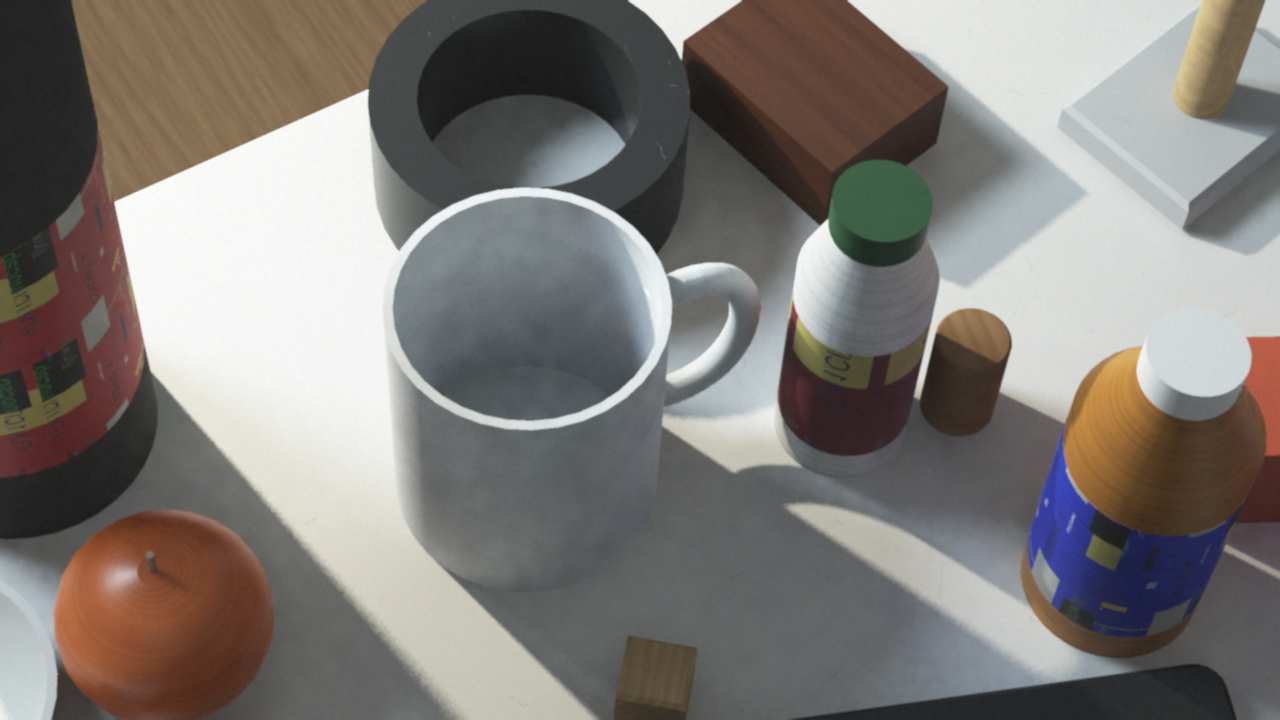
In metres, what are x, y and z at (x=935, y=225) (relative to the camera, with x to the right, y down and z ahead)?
(0.104, -0.047, 0.966)

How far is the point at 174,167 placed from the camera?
6.963ft

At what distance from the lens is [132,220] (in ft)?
3.13

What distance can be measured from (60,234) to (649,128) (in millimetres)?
229

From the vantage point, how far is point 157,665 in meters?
0.81

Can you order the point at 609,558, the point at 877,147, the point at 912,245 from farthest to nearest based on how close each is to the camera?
1. the point at 877,147
2. the point at 609,558
3. the point at 912,245

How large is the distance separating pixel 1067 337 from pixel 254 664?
304mm

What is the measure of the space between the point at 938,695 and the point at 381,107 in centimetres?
27.0

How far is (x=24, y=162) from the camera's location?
736 mm

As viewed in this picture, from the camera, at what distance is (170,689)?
81.3 cm

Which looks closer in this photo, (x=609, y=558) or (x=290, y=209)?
(x=609, y=558)

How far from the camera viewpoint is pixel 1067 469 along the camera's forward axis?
0.82 meters

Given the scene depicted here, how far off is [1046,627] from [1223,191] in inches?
7.34

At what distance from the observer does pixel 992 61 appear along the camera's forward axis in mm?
1006

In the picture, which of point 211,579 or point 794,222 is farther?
point 794,222

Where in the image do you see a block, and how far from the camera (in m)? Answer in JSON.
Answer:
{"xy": [810, 93], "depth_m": 0.953}

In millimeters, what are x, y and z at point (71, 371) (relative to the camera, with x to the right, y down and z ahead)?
(-171, 3, 822)

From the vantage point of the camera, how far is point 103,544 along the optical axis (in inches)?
32.40
